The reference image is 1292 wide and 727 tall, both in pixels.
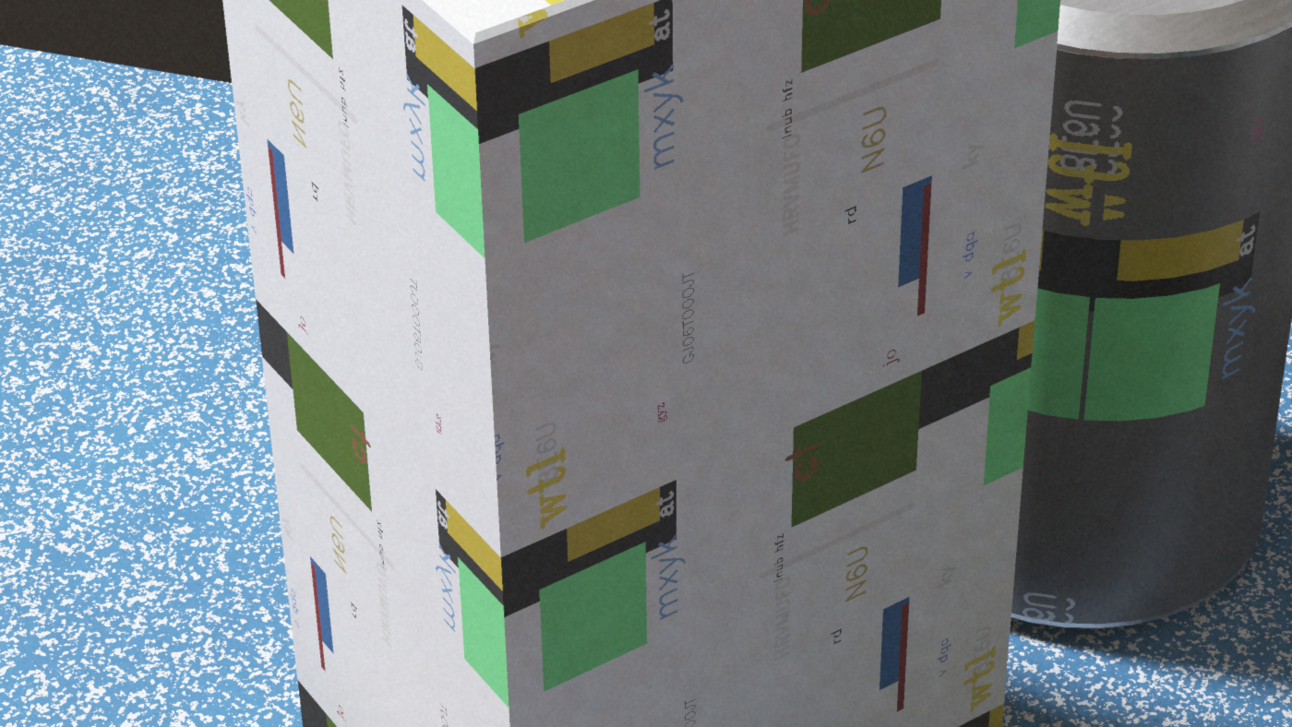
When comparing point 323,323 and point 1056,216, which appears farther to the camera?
point 1056,216

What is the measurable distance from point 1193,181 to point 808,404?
0.302ft

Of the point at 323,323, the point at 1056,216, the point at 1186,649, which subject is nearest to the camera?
the point at 323,323

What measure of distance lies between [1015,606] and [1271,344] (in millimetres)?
62

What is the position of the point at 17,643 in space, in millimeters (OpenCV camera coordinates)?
(-106, 47, 545)

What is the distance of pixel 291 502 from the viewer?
1.522 ft

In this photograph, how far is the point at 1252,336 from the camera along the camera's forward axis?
0.511 meters

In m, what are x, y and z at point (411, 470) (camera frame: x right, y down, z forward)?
(-0.030, 0.014, 0.419)

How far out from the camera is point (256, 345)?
23.92 inches

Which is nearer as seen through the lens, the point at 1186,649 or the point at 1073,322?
the point at 1073,322

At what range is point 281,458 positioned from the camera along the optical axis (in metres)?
0.461

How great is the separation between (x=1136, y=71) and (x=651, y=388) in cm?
10.7

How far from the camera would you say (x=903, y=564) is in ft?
1.484

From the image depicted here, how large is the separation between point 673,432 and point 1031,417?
0.119 meters

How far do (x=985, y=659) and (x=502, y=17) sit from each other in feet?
0.518

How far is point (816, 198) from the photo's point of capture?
40.1 centimetres

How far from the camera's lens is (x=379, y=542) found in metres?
0.439

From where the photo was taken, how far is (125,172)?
0.652 m

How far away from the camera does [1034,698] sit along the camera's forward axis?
0.532 meters

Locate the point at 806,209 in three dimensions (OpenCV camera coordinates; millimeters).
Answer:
(20, -19, 402)

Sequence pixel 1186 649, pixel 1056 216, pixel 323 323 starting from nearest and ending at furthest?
pixel 323 323, pixel 1056 216, pixel 1186 649

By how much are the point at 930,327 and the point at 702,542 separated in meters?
0.042
